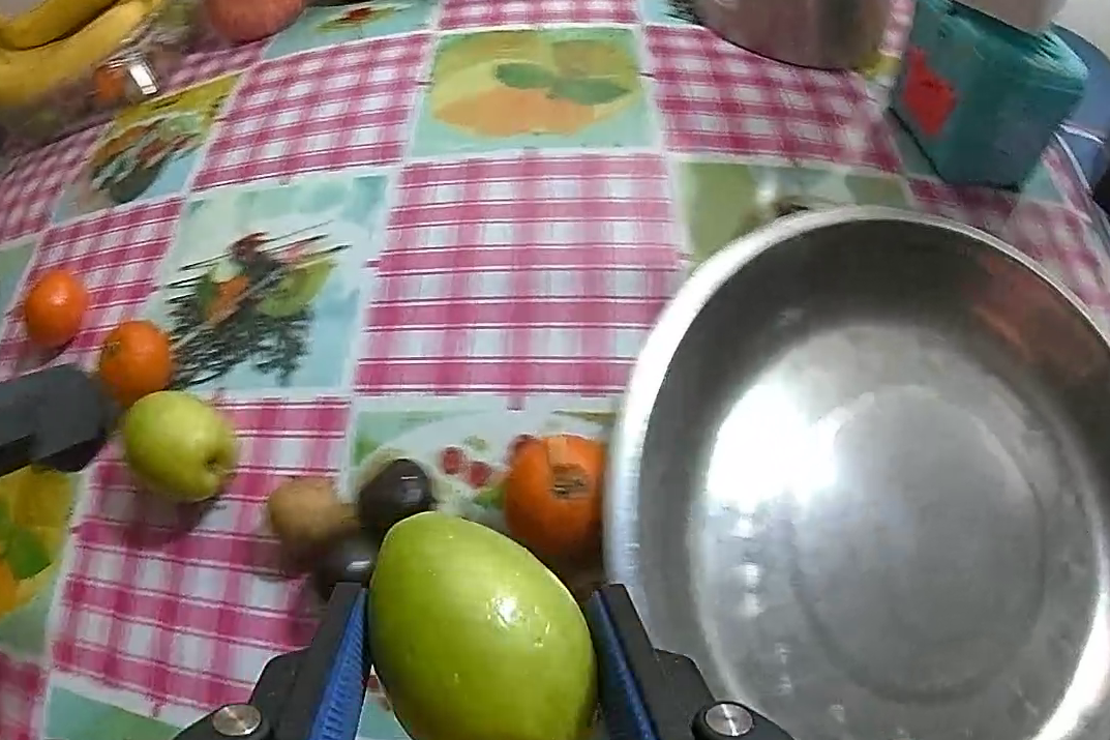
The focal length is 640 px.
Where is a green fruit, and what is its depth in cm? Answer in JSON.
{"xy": [485, 663], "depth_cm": 9.9}
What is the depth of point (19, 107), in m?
0.345
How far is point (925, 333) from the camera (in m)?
0.202
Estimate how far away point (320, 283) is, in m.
0.262
